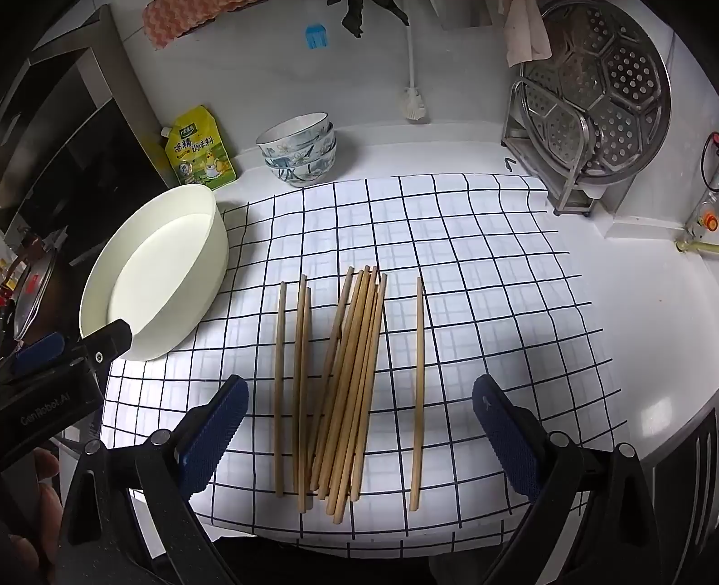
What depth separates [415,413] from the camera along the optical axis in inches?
9.21

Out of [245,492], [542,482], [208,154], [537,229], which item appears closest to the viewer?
[542,482]

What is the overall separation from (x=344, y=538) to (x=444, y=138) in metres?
0.619

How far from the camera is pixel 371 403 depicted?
0.246 meters

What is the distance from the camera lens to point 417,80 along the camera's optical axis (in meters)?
0.373

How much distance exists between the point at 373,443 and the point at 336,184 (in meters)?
0.335

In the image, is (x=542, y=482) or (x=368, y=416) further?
(x=368, y=416)

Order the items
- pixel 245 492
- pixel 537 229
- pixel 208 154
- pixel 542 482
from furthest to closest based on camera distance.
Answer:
pixel 208 154 > pixel 537 229 > pixel 245 492 > pixel 542 482

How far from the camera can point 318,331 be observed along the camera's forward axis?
0.291 metres

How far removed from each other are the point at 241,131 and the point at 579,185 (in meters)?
0.577

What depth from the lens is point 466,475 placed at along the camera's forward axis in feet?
0.640

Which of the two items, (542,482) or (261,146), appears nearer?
(542,482)

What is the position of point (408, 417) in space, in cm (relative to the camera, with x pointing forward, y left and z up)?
(23.4, -4.5, -11.3)

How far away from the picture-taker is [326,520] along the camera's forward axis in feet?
0.612

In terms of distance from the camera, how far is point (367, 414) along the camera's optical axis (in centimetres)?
23.8

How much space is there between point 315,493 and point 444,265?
0.916 feet

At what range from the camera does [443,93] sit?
0.393m

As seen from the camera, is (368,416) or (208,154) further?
(208,154)

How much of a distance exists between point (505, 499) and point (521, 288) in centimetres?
22.9

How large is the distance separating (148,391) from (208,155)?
1.397 ft

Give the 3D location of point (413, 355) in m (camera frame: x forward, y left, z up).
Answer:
(0.265, -0.053, -0.061)

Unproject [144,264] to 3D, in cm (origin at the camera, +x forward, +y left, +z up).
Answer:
(36.6, 36.2, 5.2)

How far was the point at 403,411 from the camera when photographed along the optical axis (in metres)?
0.238
